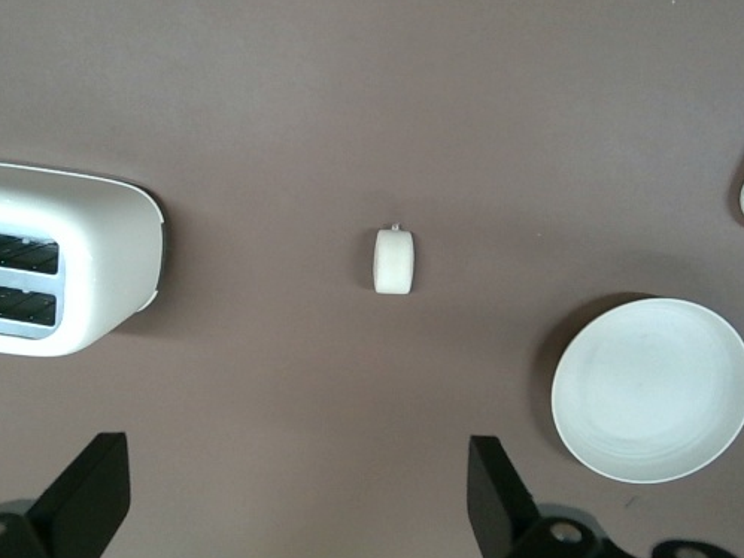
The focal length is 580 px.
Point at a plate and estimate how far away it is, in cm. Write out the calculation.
Position in the image: (652, 390)
Edge pixels: (653, 299), (653, 482)
Apparent size = 482 − 299 = 183 px
Physical size ≈ 19.4 cm
Depth = focal length × physical size ÷ apparent size = 580 × 19.4 ÷ 183 = 61.5 cm
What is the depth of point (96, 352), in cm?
61.7
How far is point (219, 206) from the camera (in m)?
0.582
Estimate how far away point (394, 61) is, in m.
0.549
